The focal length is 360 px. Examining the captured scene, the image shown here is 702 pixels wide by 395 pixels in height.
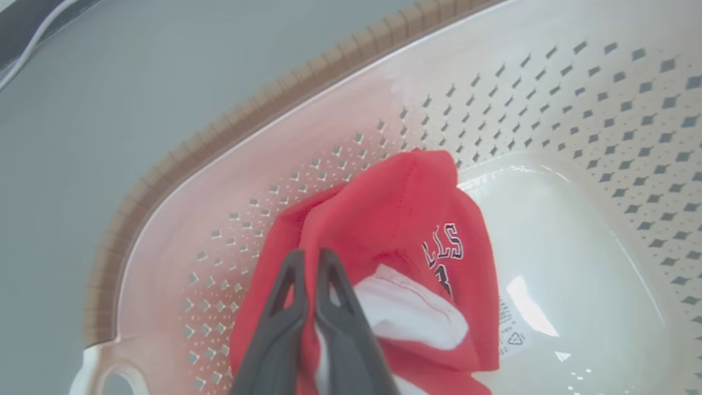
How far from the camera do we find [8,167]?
0.347 m

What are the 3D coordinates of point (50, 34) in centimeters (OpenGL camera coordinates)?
(-33.3, 18.4, -38.2)

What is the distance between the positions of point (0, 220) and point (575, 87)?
19.81 inches

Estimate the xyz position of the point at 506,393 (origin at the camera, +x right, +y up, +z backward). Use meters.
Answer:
(0.108, -0.134, -0.242)

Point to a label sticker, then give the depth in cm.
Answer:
(511, 324), 25.9 cm

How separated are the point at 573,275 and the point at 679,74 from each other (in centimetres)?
14.7

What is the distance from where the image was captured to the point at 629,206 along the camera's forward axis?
8.74 inches

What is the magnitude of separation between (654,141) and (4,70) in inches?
23.12

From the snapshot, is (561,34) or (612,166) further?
(612,166)

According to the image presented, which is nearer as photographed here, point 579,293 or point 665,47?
point 665,47

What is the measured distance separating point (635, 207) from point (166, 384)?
0.275 meters

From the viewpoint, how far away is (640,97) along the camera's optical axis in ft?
0.610

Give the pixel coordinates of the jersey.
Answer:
(393, 203)

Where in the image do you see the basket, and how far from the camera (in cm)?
[585, 98], 21.0 cm

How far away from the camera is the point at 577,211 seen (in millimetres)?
260

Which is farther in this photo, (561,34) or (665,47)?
(561,34)

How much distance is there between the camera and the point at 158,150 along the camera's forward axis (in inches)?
13.11

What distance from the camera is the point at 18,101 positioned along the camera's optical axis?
36.6 cm

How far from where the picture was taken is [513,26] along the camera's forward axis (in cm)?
19.0

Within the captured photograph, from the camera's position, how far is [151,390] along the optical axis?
0.153 metres
